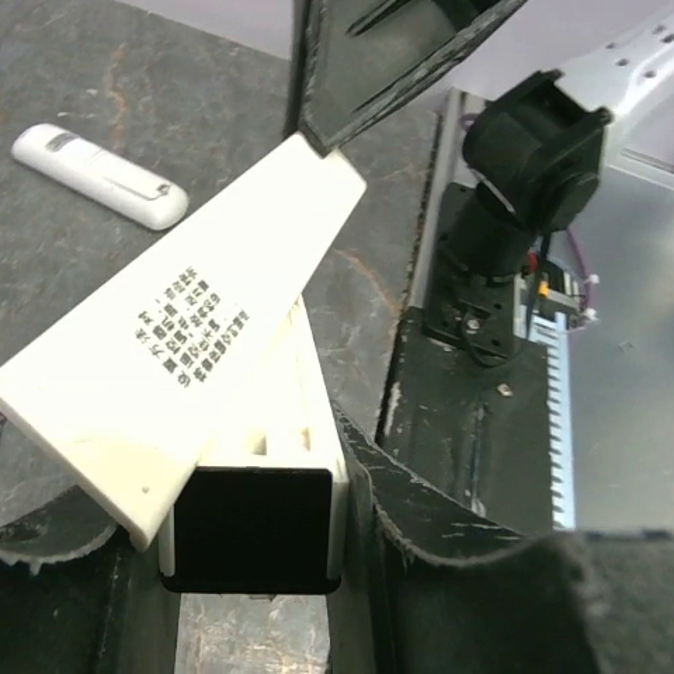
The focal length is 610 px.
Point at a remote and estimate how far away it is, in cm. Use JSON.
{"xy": [49, 148], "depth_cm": 46.4}
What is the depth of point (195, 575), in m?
0.093
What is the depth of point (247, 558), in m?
0.093
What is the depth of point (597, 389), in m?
0.449
